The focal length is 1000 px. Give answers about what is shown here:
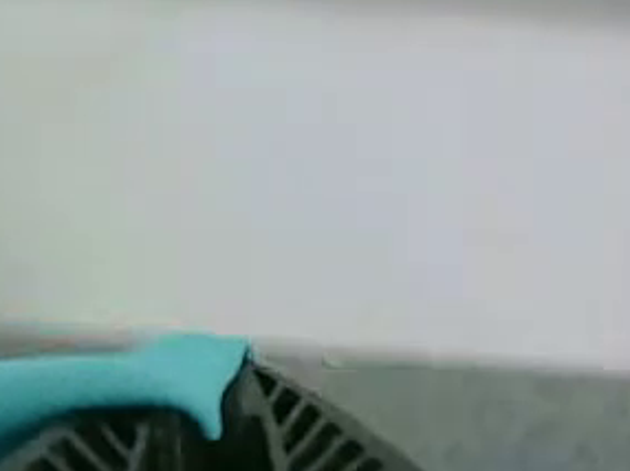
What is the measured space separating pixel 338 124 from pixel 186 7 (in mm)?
92

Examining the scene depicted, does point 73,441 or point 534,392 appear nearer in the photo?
point 73,441

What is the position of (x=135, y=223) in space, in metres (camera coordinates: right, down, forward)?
(-0.092, -0.006, 0.511)

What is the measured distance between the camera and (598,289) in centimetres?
53.3

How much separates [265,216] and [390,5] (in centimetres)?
12.8

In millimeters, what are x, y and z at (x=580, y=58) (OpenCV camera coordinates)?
(123, -82, 462)

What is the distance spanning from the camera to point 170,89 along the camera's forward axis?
1.543ft

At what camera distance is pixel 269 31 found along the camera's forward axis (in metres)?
0.46

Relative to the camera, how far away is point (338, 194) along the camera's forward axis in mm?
503

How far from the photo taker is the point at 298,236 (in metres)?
0.52

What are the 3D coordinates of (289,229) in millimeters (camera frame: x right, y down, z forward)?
(-13, -3, 513)

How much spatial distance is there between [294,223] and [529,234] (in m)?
0.12

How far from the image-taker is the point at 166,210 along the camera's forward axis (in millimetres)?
507

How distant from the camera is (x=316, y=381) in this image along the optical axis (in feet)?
1.73

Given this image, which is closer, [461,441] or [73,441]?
[73,441]

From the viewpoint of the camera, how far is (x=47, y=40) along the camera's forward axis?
1.497 feet

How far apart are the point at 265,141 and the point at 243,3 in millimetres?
72

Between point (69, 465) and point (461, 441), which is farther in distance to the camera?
point (461, 441)

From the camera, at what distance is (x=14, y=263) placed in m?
0.52

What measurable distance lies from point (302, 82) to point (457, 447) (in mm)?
192

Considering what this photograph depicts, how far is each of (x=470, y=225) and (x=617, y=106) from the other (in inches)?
3.68
